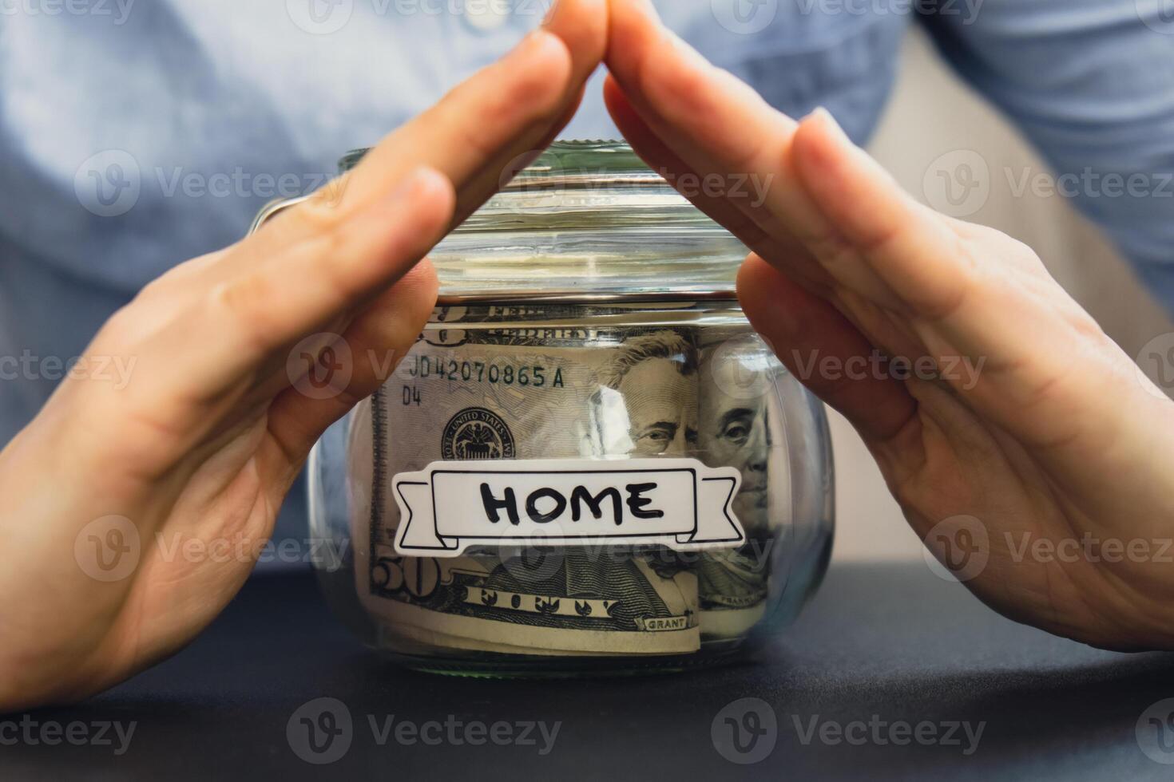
What's the camera's distance to the ribbon banner label? Answer in a sentence. Answer: The ribbon banner label sits about 26.7 centimeters away.
please estimate depth for the surface at (442, 470)
Answer in a sentence. Answer: I'd say 27.1 centimeters.
farther from camera: the surface at (319, 289) than the surface at (858, 398)? Answer: No
How far away does the surface at (656, 542) sit from the point where this was shot? Answer in a sentence. Answer: I'd say 27.0 centimeters.
